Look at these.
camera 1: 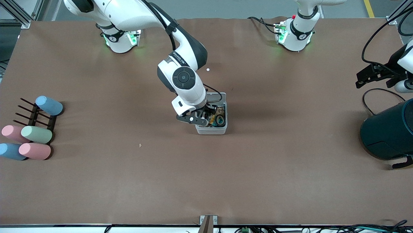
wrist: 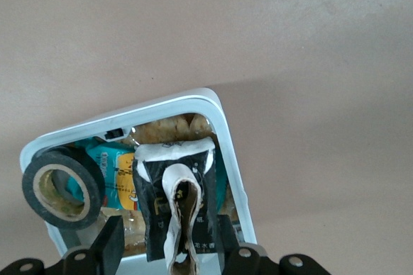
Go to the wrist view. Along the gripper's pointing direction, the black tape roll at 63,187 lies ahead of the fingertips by thirty-five millimetres.
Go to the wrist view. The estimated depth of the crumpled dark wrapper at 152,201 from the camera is one hundred sixty-six millimetres.
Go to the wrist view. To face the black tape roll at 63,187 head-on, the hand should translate seventy-eight millimetres to the left and thirteen millimetres up.
